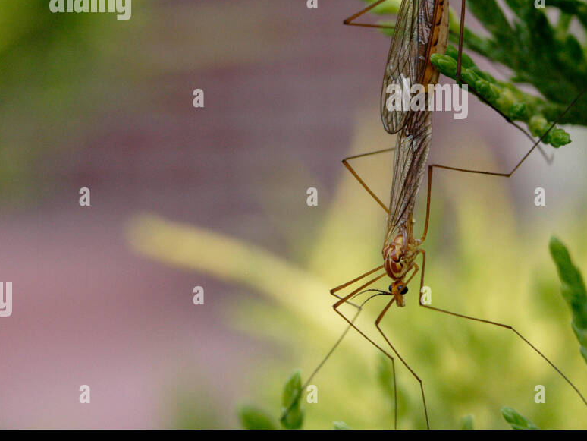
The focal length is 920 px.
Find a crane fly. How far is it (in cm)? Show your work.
Location: (412, 244)
Endpoints: (409, 113), (427, 424)
Span in pixels = √((427 − 409)² + (424 − 113)²) = 312 px
Real span ≈ 2.9 cm
Depth = focal length × real span / span in pixels = 920 × 2.9 / 312 = 8.6 cm
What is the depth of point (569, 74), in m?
0.067
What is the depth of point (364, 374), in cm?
8.8
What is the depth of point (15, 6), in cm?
11.4
